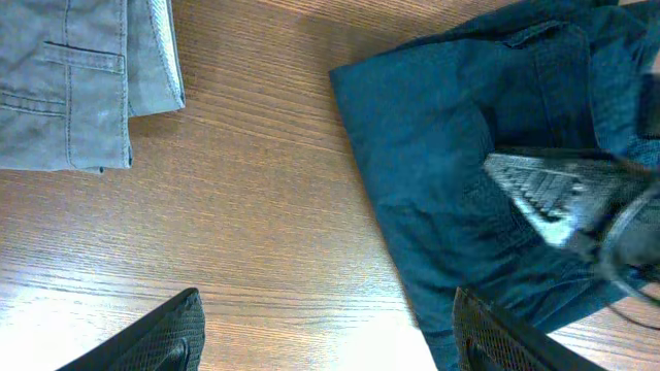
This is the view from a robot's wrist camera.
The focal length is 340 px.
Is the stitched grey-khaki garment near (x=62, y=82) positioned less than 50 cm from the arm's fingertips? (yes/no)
yes
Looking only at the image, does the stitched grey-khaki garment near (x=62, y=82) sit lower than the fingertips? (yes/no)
no
